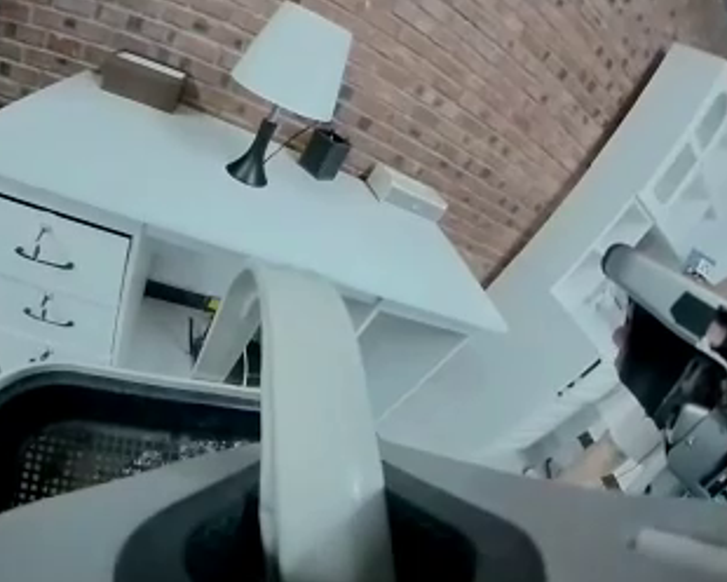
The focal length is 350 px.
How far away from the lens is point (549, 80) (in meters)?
1.11

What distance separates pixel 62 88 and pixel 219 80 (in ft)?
1.38

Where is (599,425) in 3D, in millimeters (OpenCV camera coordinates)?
(1620, 927, 2178)

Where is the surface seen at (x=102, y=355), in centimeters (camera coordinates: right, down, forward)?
(-61.7, 16.5, 70.3)

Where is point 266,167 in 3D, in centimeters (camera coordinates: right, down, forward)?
(-24.0, -30.9, 82.4)

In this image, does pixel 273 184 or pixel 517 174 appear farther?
pixel 517 174

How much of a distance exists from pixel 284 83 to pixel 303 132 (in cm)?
49.6

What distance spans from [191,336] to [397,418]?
0.93 m

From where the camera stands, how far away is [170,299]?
1.25m

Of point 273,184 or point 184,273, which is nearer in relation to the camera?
point 273,184

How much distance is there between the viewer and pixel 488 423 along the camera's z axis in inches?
61.29

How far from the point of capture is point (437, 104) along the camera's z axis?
1.07 meters

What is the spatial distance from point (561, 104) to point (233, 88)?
118.9 cm

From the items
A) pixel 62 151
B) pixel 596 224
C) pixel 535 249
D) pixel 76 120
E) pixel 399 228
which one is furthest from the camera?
pixel 535 249

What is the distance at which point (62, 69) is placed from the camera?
0.66m

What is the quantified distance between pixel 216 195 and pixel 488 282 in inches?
58.92

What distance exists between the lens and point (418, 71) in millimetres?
983

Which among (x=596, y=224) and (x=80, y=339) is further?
(x=596, y=224)

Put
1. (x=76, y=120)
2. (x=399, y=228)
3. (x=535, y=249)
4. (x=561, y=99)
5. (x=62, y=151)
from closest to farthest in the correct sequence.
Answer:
(x=62, y=151)
(x=76, y=120)
(x=399, y=228)
(x=561, y=99)
(x=535, y=249)

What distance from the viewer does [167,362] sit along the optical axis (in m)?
1.08

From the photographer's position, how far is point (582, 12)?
0.95 m

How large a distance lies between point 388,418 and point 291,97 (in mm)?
1308

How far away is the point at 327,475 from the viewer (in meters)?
0.07
